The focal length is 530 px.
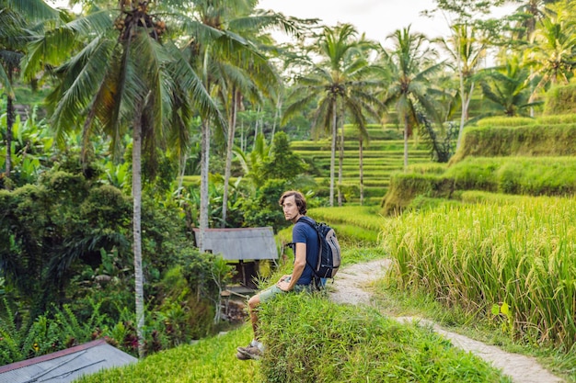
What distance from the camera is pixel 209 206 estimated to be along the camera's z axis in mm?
22938

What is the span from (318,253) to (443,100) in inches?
1211

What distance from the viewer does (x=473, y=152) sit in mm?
16219

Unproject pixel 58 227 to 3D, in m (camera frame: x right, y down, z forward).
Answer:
(-5.10, 0.80, 11.66)

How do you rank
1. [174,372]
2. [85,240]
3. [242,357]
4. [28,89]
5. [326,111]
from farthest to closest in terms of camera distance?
[28,89] → [326,111] → [85,240] → [174,372] → [242,357]

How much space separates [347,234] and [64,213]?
8778 mm

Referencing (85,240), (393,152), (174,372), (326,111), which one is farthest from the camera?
(393,152)

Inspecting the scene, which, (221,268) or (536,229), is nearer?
(536,229)

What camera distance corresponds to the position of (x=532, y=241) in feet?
14.9

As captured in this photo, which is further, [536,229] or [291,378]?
[536,229]

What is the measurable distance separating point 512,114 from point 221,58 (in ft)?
58.5

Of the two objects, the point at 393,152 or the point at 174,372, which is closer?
the point at 174,372

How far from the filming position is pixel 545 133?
14.8 metres

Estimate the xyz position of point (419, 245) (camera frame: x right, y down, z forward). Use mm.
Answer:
(1391, 576, 5570)

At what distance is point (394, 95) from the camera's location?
1004 inches

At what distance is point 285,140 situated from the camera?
74.4ft

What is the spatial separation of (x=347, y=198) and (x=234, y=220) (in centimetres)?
725

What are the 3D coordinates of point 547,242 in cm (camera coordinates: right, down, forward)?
(218, 43, 441)

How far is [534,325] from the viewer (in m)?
3.97

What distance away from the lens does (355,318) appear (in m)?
4.05

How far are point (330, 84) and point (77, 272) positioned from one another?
1477cm

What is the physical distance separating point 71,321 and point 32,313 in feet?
3.64

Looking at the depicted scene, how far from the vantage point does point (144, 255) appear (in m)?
12.6
